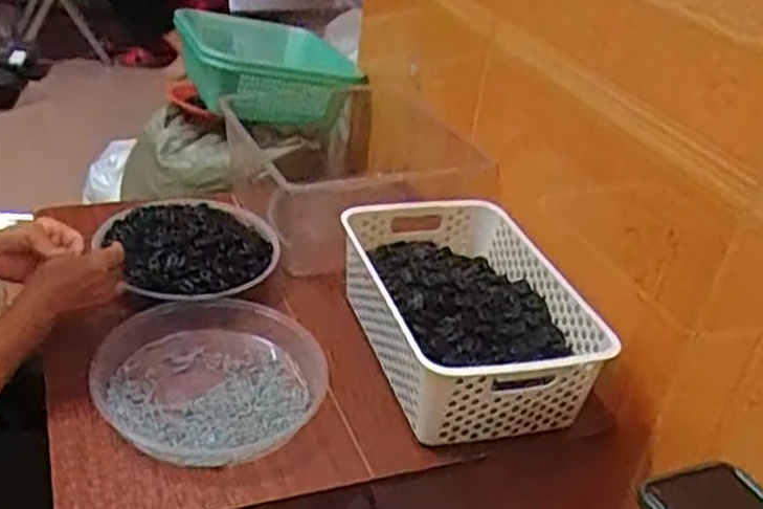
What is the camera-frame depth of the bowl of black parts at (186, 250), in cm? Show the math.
Edge pixels: (93, 245), (275, 235)
Actual span across the line of sight: about 22.9 cm
Span in pixels = sqrt((275 - 93)^2 + (245 - 235)^2) = 182 px
Focal length: about 800 px
Distance from the camera = focal length * actual span / span in pixels = 800 * 22.9 / 182 = 100.7 cm
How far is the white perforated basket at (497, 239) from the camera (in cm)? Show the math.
Edge pixels: (359, 324), (608, 324)
Actual span across the line of sight: about 27.6 cm
Span in pixels = 608 - 359 = 249 px
Distance from the camera = focal length * actual span / span in pixels = 800 * 27.6 / 249 = 88.7 cm
